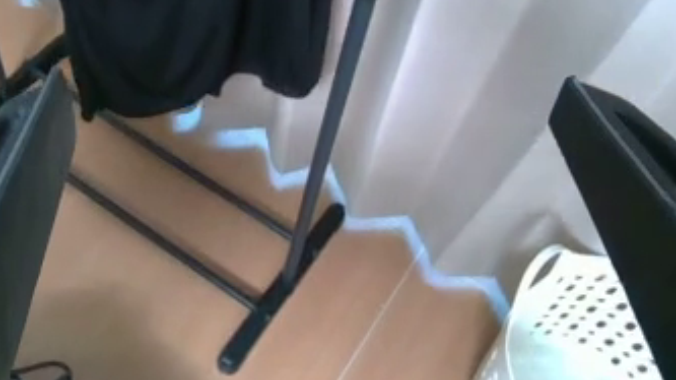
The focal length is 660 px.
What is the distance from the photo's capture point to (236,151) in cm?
139.6

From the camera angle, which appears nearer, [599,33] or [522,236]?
[599,33]

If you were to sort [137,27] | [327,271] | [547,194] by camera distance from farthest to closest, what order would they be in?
[327,271] → [547,194] → [137,27]

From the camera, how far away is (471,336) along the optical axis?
4.264 feet

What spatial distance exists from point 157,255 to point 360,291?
398 mm

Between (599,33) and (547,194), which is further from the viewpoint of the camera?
(547,194)

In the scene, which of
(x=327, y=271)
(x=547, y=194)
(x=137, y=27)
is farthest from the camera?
(x=327, y=271)

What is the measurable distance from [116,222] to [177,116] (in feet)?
0.931

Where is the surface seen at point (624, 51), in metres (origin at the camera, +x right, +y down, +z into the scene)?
(0.320, -0.157, 0.761)

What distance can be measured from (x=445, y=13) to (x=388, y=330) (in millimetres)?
629

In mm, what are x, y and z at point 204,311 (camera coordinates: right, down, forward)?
(-250, 224, 1206)

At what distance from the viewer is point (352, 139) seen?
121.4cm

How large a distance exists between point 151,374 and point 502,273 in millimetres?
673

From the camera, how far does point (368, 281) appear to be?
1.313m

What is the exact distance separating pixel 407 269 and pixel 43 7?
105.0cm

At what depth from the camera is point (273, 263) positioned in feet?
4.192

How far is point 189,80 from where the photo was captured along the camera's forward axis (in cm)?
84.4

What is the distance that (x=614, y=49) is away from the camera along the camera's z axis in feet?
2.498

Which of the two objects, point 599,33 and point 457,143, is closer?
point 599,33

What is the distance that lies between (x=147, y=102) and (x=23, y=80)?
0.656 meters

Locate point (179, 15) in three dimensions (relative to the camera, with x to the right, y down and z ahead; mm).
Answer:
(-191, -210, 758)

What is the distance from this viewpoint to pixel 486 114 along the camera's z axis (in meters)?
1.021

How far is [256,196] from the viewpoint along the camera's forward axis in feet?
4.418
